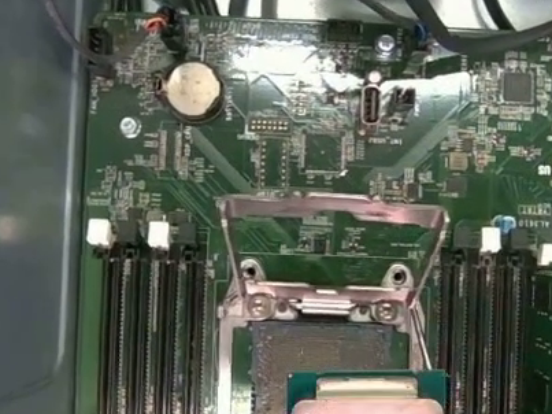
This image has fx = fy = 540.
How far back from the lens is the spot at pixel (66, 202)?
Approx. 20.4 cm

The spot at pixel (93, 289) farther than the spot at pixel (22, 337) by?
Approx. 3.0 cm

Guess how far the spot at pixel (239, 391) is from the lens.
Approx. 19.9 cm

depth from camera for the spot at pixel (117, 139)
Approx. 21.2 cm

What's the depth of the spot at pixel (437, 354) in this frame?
Approx. 19.5 cm

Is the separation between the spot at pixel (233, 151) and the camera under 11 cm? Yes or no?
No

